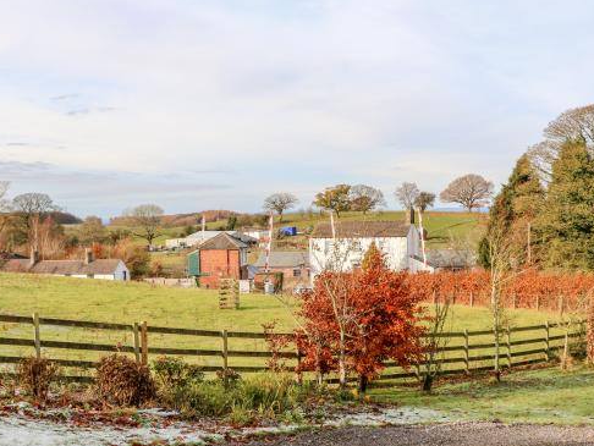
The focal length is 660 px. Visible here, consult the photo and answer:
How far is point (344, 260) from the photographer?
17.5 meters

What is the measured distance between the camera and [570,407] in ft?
56.6

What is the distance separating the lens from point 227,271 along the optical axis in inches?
3042

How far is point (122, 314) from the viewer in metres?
38.7

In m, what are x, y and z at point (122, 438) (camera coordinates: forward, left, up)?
(10.73, 2.89, -3.57)

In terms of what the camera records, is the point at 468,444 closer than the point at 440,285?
Yes

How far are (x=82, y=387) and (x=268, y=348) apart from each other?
1344cm

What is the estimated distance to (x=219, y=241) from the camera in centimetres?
7814

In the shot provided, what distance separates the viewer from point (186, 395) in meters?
13.8

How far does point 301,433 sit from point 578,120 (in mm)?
50411

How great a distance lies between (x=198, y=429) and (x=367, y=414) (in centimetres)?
450

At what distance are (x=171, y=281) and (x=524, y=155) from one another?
129 ft

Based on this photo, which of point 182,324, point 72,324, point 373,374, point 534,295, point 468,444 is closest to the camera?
point 468,444

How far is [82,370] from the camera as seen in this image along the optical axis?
18773 mm

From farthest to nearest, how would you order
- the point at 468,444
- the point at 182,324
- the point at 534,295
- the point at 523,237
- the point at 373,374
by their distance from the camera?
the point at 523,237, the point at 534,295, the point at 182,324, the point at 373,374, the point at 468,444

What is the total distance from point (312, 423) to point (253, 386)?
6.24 feet

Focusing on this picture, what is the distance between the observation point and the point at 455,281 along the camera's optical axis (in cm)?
5206

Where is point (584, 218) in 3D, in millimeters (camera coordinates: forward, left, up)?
(52959, -22235, 340)

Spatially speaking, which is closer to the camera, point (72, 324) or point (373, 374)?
point (72, 324)

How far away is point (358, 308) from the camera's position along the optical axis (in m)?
17.4

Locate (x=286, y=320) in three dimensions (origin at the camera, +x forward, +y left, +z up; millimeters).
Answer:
(38960, 633, -5786)

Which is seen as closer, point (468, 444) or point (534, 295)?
point (468, 444)

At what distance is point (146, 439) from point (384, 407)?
712 centimetres
